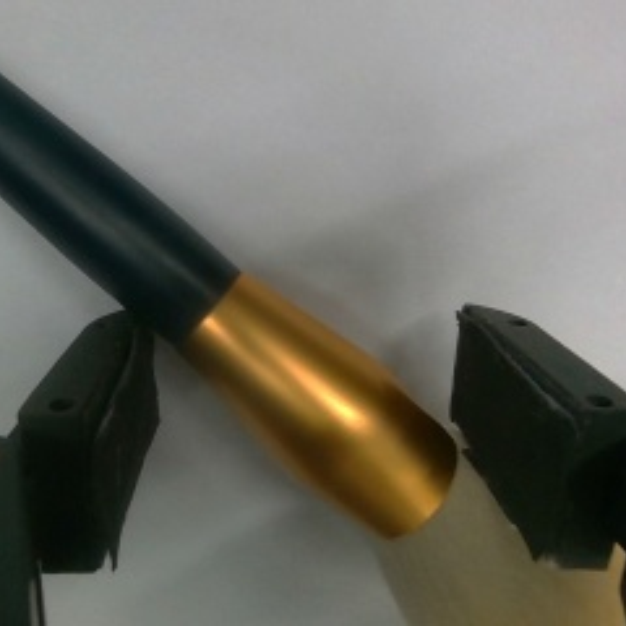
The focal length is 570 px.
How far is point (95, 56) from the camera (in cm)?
9.8
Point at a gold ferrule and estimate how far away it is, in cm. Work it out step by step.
Pixel: (324, 408)
Edges: (212, 313), (438, 505)
Size in pixels = sqrt((438 - 212)^2 + (505 - 313)^2) = 297 px
Real size: about 4.1 cm
Depth = focal length * real size / size in pixels = 570 * 4.1 / 297 = 7.9 cm
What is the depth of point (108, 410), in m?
0.068
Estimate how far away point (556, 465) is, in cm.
6.8
